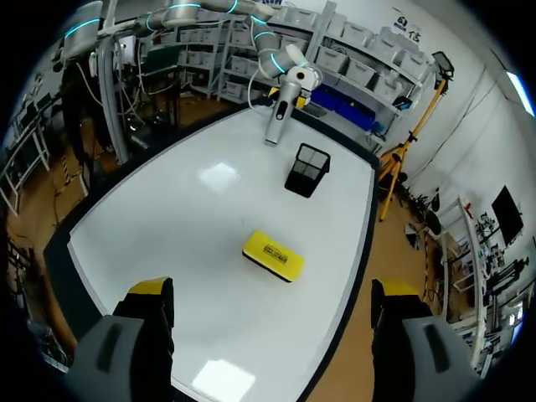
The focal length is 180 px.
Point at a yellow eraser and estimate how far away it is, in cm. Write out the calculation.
Pixel: (263, 250)
Opposite edges: (248, 241), (300, 273)
Span in the image = √((300 − 248)² + (273 − 241)²) = 61 px
Physical span ≈ 10.8 cm
Depth = focal length × physical span ÷ span in the image = 180 × 10.8 ÷ 61 = 31.9 cm
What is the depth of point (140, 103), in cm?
186.3
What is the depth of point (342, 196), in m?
0.477
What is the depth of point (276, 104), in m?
0.402
